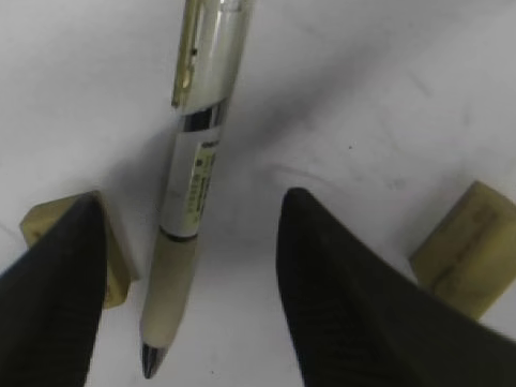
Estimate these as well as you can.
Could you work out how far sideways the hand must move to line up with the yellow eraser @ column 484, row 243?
Should be 7.4 centimetres to the right.
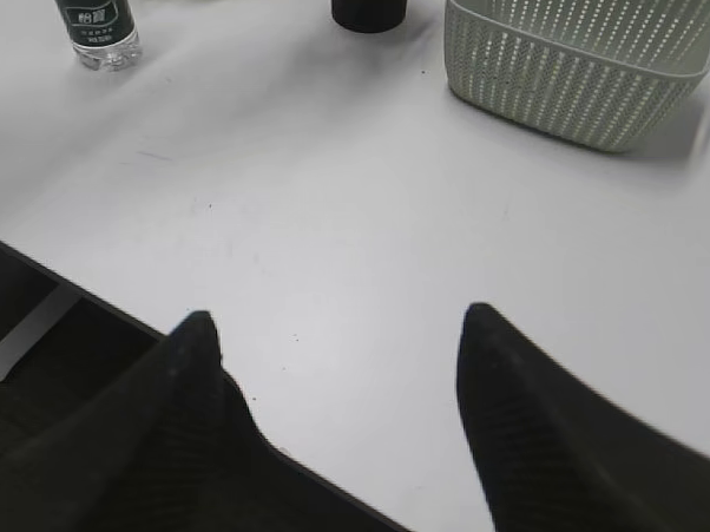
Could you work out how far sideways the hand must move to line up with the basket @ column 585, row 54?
Should be 17.8 centimetres to the right.
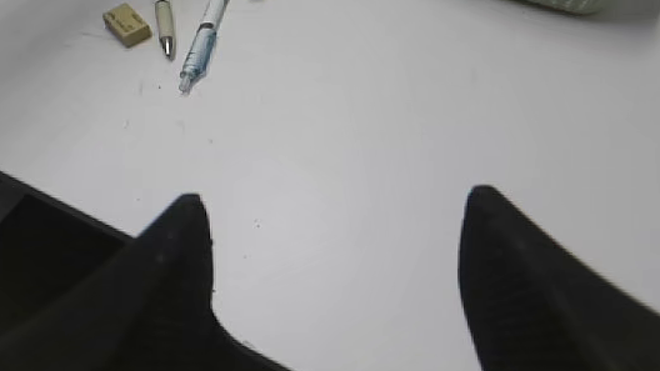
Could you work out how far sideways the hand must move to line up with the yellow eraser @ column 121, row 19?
Should be 15.4 centimetres to the left.
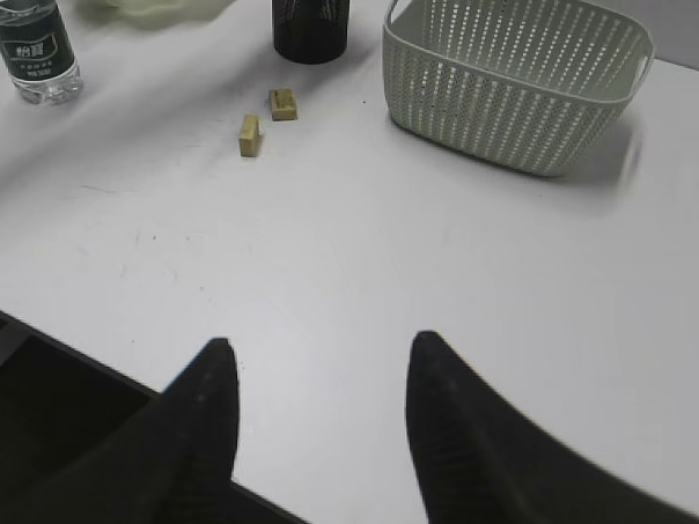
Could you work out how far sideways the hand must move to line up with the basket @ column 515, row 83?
Should be 14.6 centimetres to the right.
